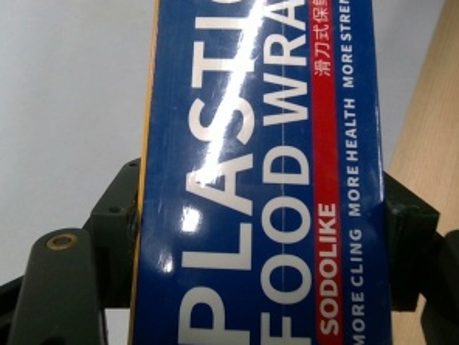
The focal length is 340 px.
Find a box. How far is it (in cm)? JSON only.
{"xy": [261, 280], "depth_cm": 7.3}
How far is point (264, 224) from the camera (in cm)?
7.6
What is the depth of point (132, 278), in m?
0.075
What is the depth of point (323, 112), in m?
0.082
